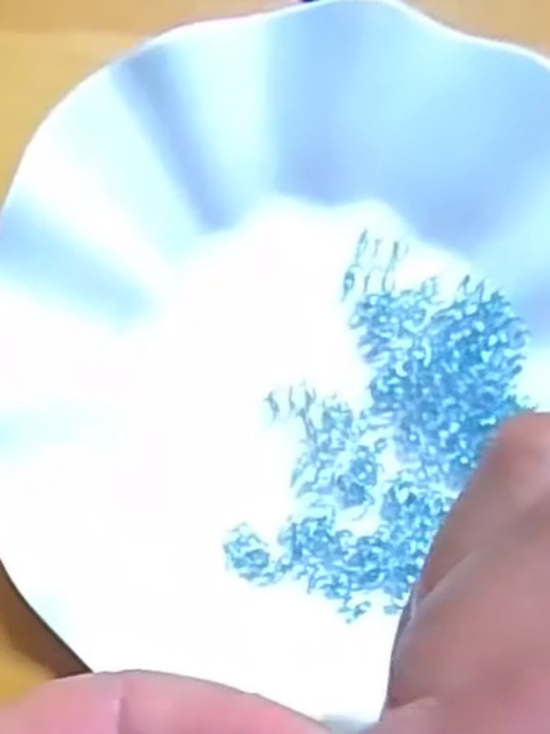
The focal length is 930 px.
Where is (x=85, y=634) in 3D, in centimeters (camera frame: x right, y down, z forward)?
(-4.9, 6.9, 23.2)

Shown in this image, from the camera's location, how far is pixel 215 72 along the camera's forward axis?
24.7 cm

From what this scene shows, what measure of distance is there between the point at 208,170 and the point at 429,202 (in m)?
0.060

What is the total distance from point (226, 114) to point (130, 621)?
13.2 centimetres

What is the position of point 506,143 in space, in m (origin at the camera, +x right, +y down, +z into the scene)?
(0.058, -0.055, 0.263)

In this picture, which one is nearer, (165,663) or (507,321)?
(165,663)

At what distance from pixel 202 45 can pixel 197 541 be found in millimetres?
124

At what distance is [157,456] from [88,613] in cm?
4.6

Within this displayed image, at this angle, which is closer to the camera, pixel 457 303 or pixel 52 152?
pixel 52 152

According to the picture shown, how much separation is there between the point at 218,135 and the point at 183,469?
0.281 feet

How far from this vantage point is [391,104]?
260 mm

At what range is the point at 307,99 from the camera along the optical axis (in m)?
0.256

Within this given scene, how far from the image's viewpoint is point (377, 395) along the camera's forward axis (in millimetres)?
266

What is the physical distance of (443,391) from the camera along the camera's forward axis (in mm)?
267

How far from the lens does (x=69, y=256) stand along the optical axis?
240 millimetres

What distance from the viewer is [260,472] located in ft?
0.851

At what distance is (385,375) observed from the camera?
0.873 feet

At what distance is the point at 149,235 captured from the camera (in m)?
0.249

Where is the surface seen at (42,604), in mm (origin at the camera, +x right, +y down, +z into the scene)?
(-59, 60, 227)

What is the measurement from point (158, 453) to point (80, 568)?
0.038 metres
